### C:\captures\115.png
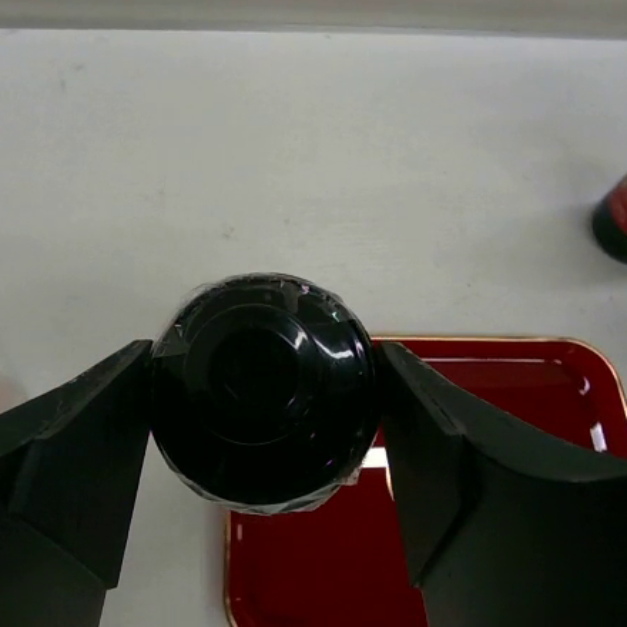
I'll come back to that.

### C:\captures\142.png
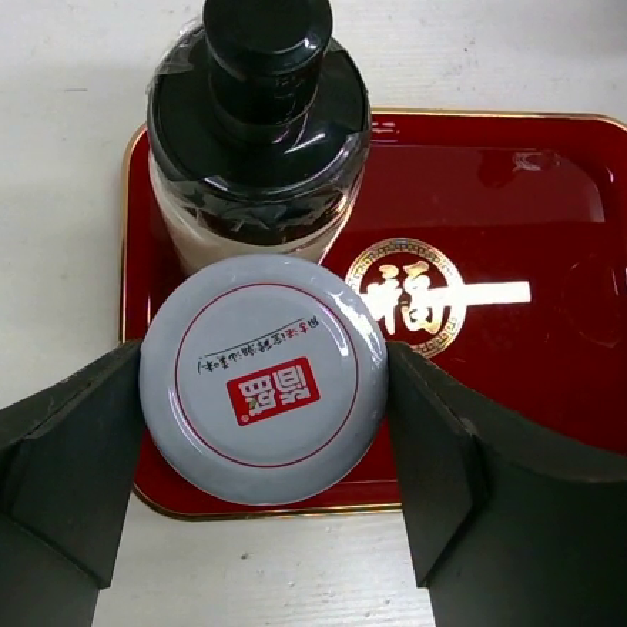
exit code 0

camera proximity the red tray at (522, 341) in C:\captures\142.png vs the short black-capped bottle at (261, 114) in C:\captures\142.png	the short black-capped bottle
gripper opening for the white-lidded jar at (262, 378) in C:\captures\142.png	57 mm
